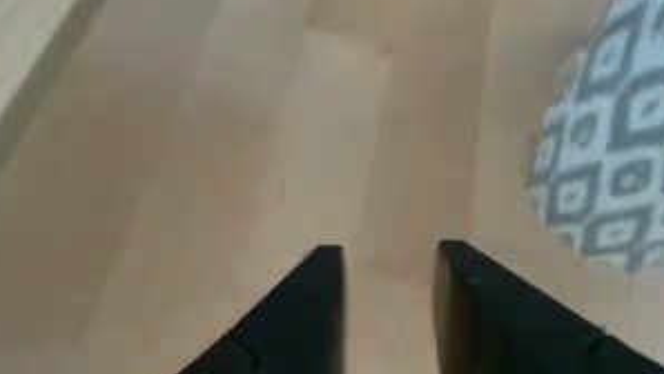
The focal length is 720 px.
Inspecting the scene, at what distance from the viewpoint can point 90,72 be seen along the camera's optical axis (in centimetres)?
34.3

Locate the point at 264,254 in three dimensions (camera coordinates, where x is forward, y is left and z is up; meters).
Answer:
(0.298, 0.028, -0.028)

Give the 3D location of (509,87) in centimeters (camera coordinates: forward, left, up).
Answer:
(36.1, -8.8, 5.0)

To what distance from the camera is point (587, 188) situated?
0.757ft

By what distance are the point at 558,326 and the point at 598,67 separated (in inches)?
6.34

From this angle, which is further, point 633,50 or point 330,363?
point 633,50

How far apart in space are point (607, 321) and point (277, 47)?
7.79 inches

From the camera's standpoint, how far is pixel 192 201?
309 millimetres

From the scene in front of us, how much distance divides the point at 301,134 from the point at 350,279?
7.6cm

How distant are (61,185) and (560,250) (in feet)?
0.709

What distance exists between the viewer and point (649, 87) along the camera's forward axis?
0.199 meters

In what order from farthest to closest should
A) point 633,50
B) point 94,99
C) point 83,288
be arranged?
1. point 94,99
2. point 83,288
3. point 633,50

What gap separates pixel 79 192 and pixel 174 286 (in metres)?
0.062

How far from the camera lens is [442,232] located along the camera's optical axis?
0.312 meters

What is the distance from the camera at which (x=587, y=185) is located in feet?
0.756

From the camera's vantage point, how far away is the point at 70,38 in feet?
0.560

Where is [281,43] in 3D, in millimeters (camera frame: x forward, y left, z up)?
(364, 26, 73)

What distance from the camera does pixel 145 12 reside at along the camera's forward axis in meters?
0.368

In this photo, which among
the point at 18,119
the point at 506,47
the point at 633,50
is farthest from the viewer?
the point at 506,47

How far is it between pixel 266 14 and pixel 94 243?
0.502ft

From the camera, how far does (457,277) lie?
9.4 cm

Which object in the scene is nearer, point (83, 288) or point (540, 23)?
point (83, 288)

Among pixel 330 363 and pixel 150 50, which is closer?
pixel 330 363
